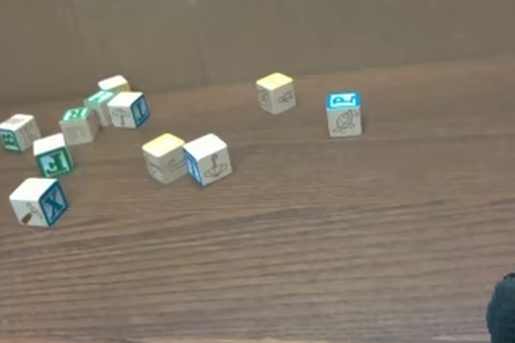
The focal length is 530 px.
Prompt: How much distance separates the camera from the small letter cube seen at (343, 101)? Round it.
Response: 0.48 m

Prompt: Could you tell me the width of the whitish cube seen at (208, 166)? Round it.
Response: 0.04 m

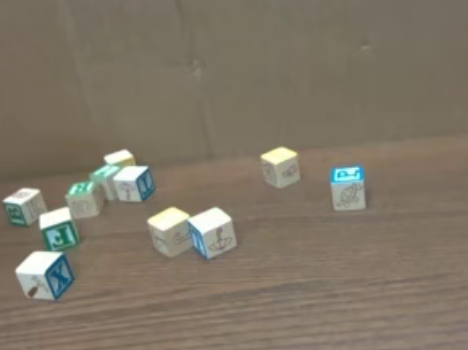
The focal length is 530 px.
Prompt: How much distance separates the camera from the small letter cube seen at (168, 226)? Round it.
Response: 0.46 m

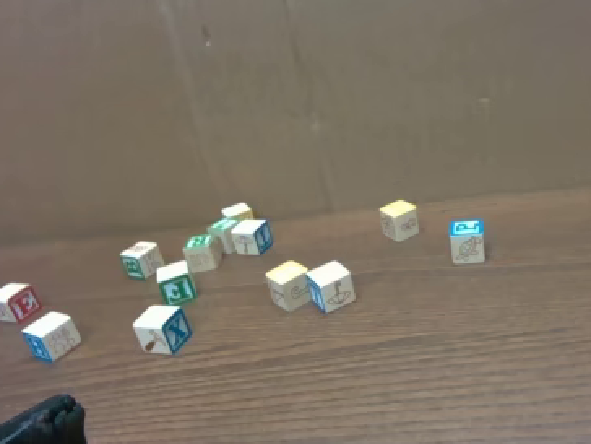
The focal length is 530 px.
Prompt: How much distance separates the camera from the small letter cube seen at (15, 304)? Round it.
Response: 0.53 m

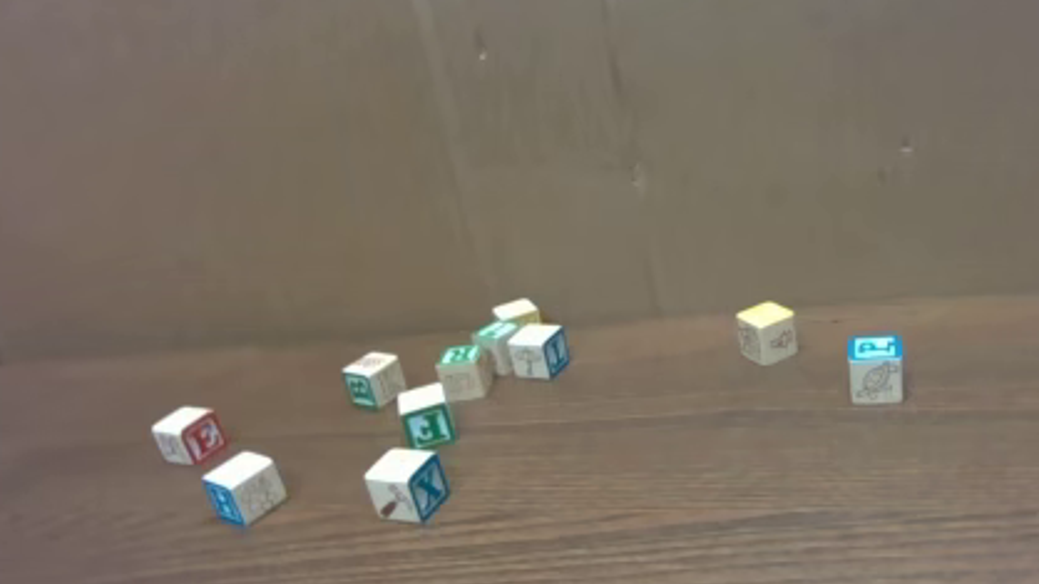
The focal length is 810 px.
Prompt: How much distance separates the camera from the whitish cube seen at (244, 483)? Round it.
Response: 0.48 m

